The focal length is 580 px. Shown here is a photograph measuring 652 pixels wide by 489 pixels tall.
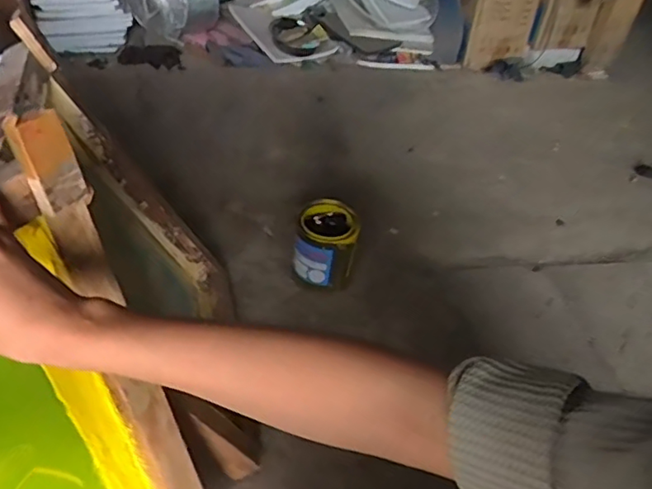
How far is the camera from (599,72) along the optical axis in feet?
6.893

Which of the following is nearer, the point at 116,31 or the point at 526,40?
the point at 116,31

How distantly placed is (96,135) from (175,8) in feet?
3.311

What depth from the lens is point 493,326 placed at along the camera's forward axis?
1.059 m

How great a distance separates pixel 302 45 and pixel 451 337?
1009 mm

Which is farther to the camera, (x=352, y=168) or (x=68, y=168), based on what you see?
(x=352, y=168)

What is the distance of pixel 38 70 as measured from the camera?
65.5 cm

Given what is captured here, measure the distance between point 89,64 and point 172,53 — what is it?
0.726 ft

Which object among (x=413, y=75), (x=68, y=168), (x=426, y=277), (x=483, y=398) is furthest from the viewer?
(x=413, y=75)

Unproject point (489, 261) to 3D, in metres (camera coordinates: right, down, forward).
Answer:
(0.324, 0.034, 1.150)

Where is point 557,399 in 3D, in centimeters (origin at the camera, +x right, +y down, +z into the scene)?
(11.3, 7.5, 28.3)

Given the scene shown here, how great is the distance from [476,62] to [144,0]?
4.109ft

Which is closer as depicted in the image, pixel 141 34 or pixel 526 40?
pixel 141 34

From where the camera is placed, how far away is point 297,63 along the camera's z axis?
1.627 m

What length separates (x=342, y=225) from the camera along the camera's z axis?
3.374 ft

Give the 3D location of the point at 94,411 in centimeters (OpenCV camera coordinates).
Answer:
(-21.1, 15.2, 52.9)

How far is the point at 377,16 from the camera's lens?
1.767 metres

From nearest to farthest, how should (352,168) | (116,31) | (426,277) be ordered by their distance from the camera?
(426,277), (352,168), (116,31)

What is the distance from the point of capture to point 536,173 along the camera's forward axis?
4.627 feet

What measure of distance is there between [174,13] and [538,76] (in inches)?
48.27

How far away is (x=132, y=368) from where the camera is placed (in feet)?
1.151

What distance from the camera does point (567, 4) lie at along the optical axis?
1.985 meters

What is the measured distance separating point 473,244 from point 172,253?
2.146ft
